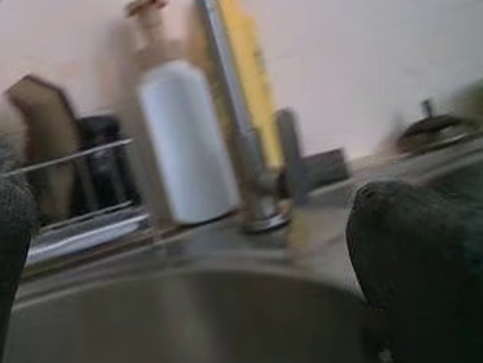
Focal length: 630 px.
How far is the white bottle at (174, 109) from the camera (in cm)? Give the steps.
Actual size ≈ 5.8 cm
Opposite edges: (143, 118), (212, 99)
Size in the image = √((212 − 143)² + (118 − 99)²) = 72 px
Distance = focal length × actual size ÷ size in the image = 630 × 5.8 ÷ 72 = 50.8 cm
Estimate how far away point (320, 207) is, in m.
0.494
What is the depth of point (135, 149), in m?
0.537
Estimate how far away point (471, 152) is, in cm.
53.9
